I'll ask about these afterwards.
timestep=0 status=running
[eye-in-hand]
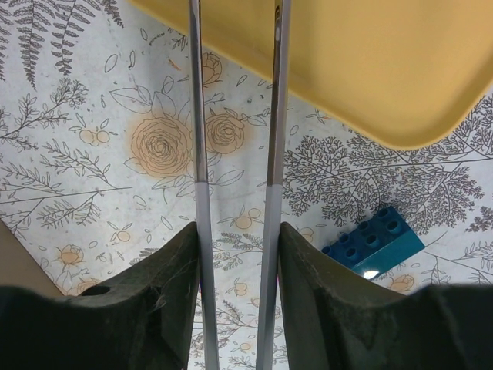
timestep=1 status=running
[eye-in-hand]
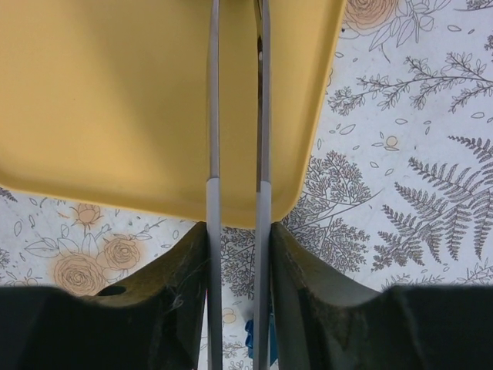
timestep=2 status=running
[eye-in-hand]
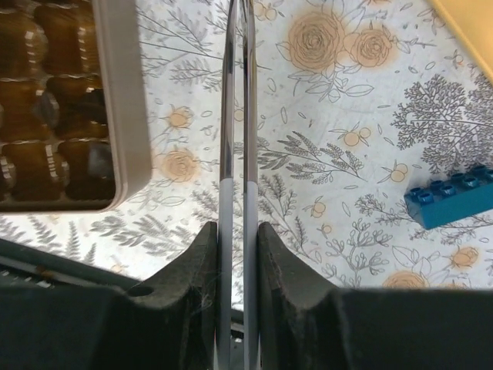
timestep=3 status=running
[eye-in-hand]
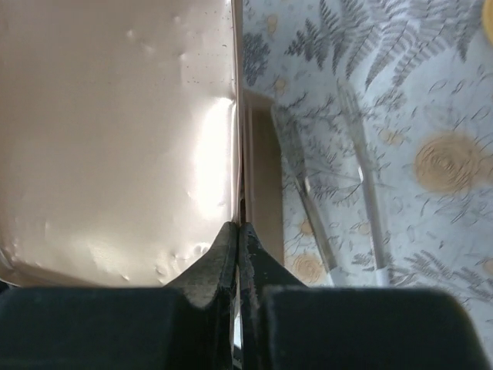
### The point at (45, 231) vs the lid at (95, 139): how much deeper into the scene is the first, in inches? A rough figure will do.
1

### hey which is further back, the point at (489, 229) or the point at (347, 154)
point at (347, 154)

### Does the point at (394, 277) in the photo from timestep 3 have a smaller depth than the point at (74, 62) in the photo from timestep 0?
no

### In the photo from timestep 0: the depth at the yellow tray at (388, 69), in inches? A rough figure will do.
8

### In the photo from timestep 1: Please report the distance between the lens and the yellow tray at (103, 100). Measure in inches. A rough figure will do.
8

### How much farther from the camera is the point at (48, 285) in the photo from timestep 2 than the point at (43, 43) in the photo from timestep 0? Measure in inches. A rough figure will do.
5

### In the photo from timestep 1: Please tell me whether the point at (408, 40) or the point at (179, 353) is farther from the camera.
point at (408, 40)

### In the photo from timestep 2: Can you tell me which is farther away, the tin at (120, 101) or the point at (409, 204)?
point at (409, 204)

